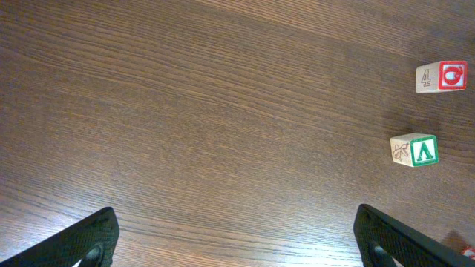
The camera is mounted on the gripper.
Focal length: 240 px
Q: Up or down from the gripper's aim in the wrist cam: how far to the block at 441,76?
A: up: 0.7 inches
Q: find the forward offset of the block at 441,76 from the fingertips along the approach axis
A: about 7.1 inches
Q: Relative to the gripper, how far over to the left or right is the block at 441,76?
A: right: 8.3 inches
